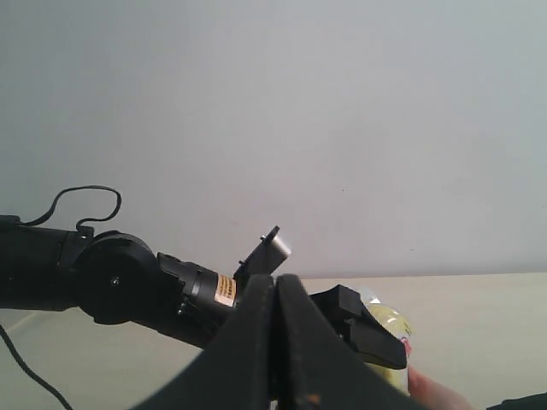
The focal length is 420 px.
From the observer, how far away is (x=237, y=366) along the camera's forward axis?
0.073 m

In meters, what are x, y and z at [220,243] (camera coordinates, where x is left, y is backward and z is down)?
(0.106, -0.873, 0.115)

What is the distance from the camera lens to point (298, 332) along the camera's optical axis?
85 millimetres

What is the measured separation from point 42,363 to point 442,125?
2.603 feet

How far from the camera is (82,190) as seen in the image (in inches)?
37.32

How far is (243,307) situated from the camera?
0.311ft

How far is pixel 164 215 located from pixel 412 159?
514 mm

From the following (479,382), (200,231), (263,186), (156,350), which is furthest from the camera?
(200,231)

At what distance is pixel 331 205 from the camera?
2.475 ft

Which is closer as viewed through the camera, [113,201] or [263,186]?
[263,186]

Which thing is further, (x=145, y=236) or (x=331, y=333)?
(x=145, y=236)

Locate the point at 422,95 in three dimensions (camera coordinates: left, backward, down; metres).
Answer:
(-0.226, -0.636, -0.140)

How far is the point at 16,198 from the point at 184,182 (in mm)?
480

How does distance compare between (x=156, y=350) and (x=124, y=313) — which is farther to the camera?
(x=156, y=350)

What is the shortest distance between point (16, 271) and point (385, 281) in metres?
0.581

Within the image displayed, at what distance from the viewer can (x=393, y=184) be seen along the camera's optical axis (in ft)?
2.301

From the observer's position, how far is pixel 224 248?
2.870 feet

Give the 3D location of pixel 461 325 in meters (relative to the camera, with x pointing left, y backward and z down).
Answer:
(-0.257, -0.577, 0.185)

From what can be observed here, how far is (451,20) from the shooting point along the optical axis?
588 mm

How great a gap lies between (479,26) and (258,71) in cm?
33.1

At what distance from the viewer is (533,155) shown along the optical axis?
2.020 ft

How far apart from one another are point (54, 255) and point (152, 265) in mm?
74

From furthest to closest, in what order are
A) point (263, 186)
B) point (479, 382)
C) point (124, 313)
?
point (263, 186), point (479, 382), point (124, 313)
